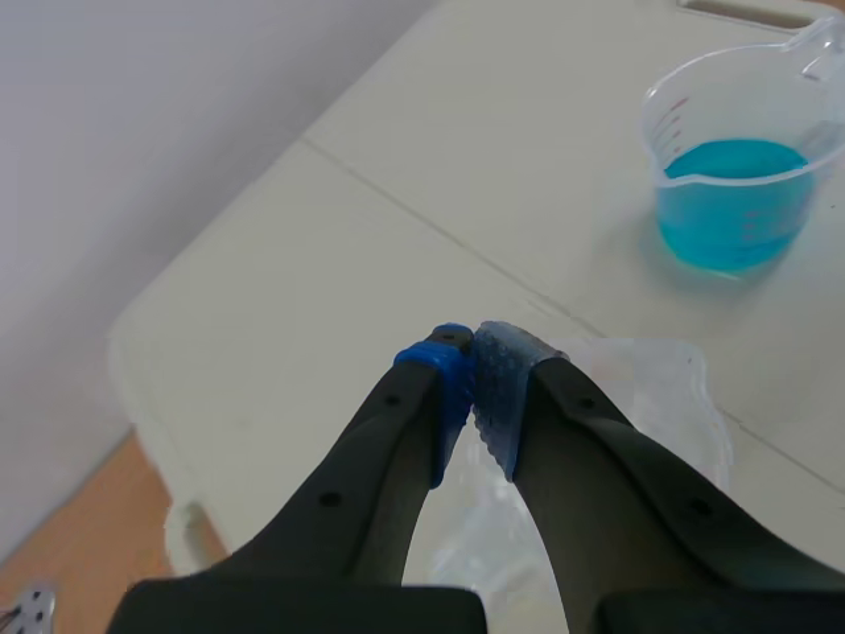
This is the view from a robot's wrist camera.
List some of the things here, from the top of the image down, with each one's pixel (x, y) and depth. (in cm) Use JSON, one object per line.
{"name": "clear plastic measuring cup", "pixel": [741, 143], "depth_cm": 30.1}
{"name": "clear plastic bag", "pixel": [489, 543], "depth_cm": 27.9}

